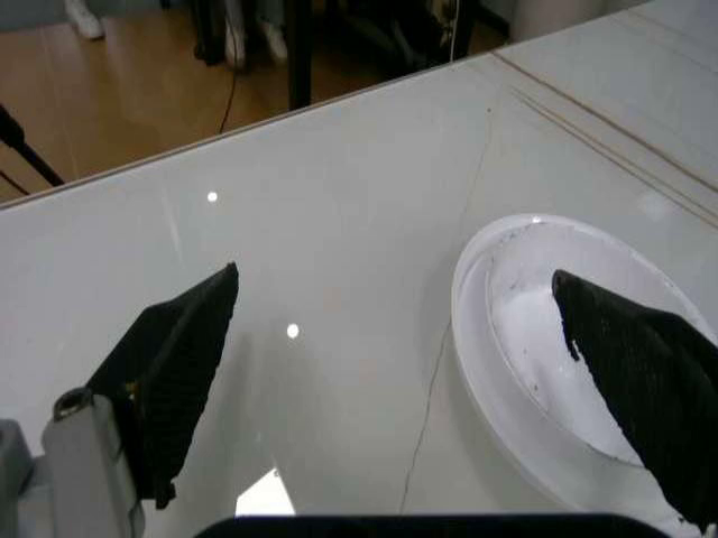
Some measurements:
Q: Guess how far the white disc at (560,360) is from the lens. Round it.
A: 12 cm
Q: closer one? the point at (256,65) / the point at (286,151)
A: the point at (286,151)
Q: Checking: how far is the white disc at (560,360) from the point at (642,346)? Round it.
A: 4 cm
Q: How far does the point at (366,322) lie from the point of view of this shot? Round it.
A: 13 cm
